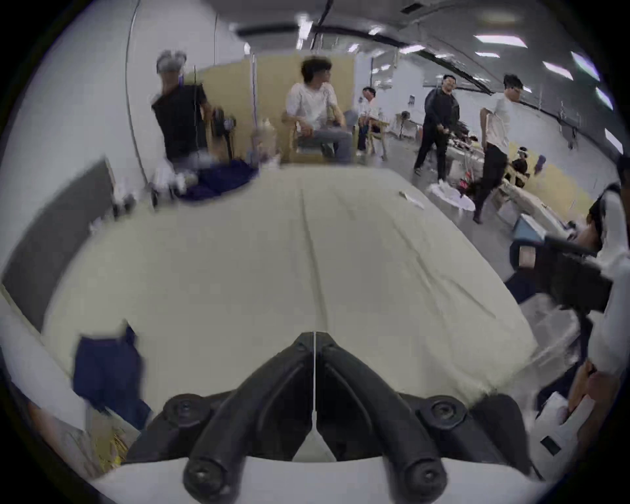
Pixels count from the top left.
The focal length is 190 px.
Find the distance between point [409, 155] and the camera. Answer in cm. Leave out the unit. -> 371.1
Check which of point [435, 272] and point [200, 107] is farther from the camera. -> point [200, 107]
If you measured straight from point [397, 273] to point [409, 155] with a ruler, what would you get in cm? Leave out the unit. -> 455.7
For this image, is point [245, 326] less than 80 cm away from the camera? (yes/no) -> yes
